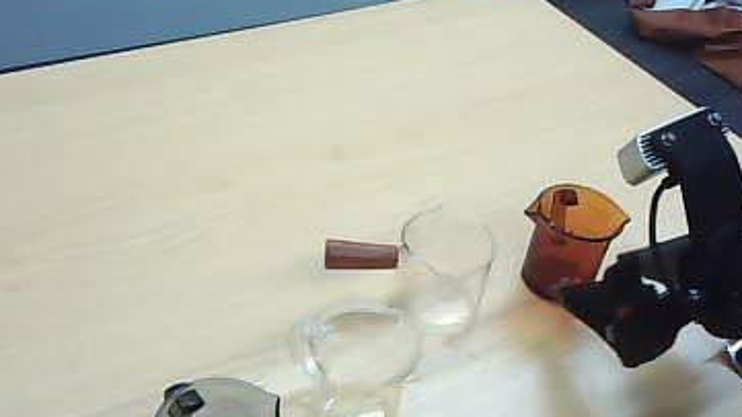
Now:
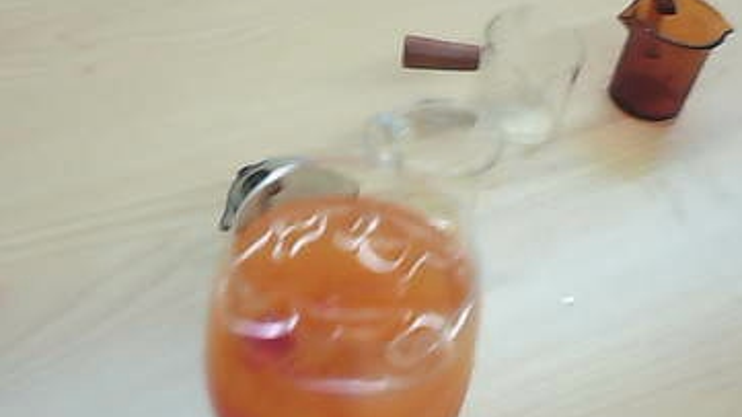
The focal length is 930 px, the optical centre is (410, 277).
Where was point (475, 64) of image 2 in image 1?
[394, 263]
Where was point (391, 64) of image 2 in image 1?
[314, 264]
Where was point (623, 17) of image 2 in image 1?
[529, 212]
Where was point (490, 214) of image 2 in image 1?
[413, 410]
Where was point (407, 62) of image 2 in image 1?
[329, 264]
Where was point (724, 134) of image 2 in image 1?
hidden
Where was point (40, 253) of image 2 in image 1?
out of view
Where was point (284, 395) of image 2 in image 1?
out of view
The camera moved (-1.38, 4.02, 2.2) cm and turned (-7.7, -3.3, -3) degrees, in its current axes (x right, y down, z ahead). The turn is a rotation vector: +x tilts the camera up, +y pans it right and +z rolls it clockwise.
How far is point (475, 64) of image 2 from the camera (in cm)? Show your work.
In image 1: (394, 263)
Lens distortion: small
Corrected for the turn = (394, 263) rotated by (7.7, 3.3, 3) degrees = (452, 138)
Disparity in y = 138 - 64 = 74 px
Pixels from centre = 138 - 277 = -139 px
Depth = (focal length * move down - pixels from centre * move ahead) / disparity = (930 * 4.02 - (-139) * 2.2) / 74 = (3738.6 - (-305.8)) / 74 = 4044.4 / 74 = 54.7 cm
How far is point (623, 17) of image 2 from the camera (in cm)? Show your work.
In image 1: (529, 212)
Lens distortion: small
Corrected for the turn = (529, 212) rotated by (7.7, 3.3, 3) degrees = (593, 91)
Disparity in y = 91 - 17 = 74 px
Pixels from centre = 91 - 277 = -186 px
Depth = (focal length * move down - pixels from centre * move ahead) / disparity = (930 * 4.02 - (-186) * 2.2) / 74 = (3738.6 - (-409.2)) / 74 = 4147.8 / 74 = 56.1 cm
